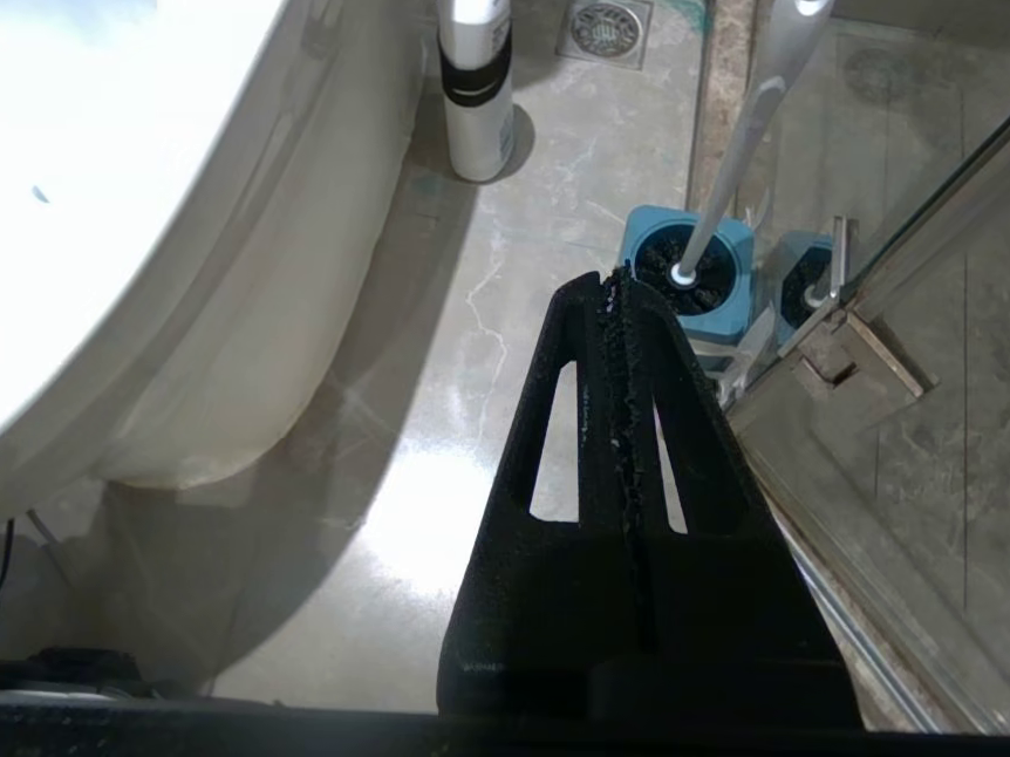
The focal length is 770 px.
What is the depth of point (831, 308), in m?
0.407
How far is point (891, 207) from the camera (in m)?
0.376
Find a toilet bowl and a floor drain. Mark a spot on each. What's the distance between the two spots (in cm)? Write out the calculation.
Toilet bowl: pixel (74, 231), depth ≈ 32.2 cm
Floor drain: pixel (605, 26), depth ≈ 91.4 cm
Offset across the image ≈ 43.1 cm
Depth offset = 91.4 − 32.2 = 59.2 cm
Distance = √(offset across the image² + depth offset²) = √(43.1² + 59.2²) = 73.2 cm
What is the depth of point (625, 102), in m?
0.861
